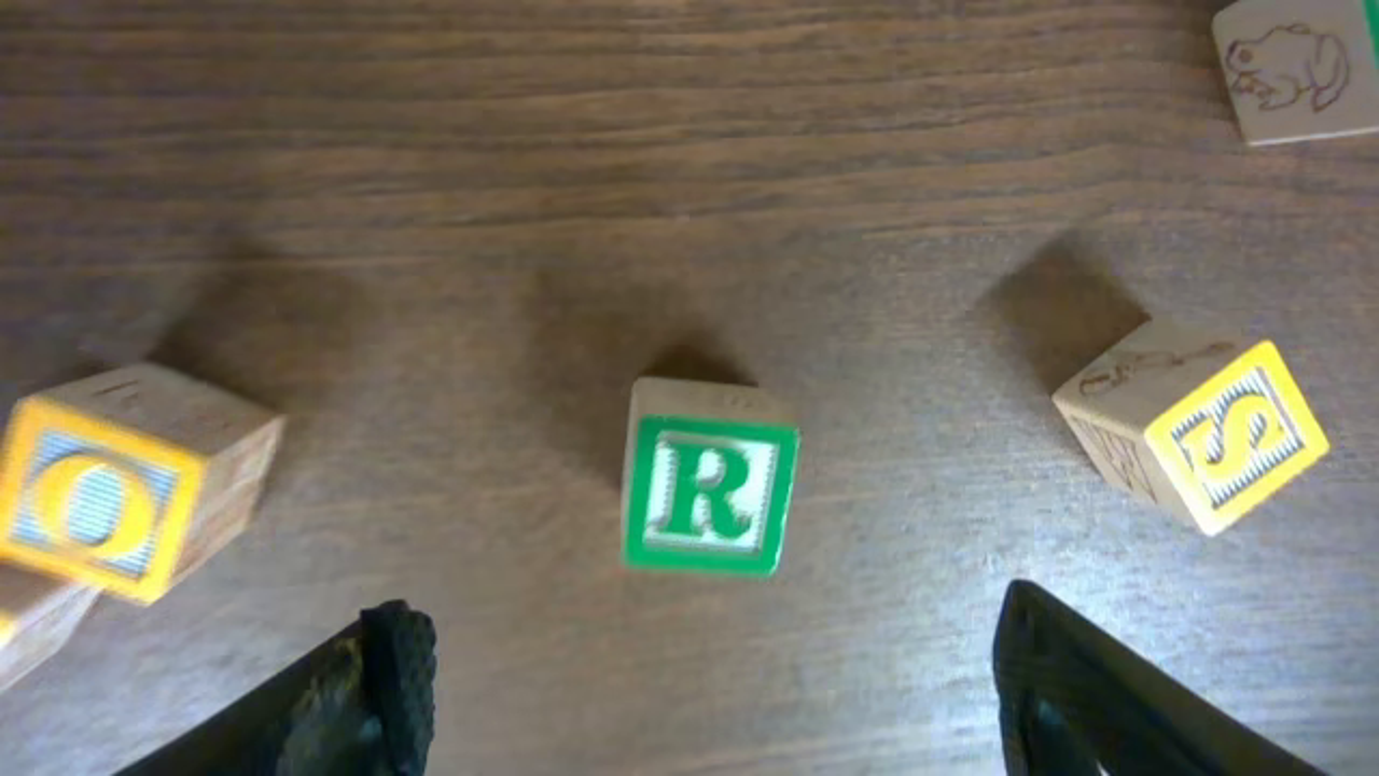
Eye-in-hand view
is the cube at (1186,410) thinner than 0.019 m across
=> No.
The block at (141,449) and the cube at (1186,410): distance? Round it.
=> Looks like 0.20 m.
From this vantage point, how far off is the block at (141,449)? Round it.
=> Estimated at 0.12 m.
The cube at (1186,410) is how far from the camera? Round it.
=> Close to 0.14 m.
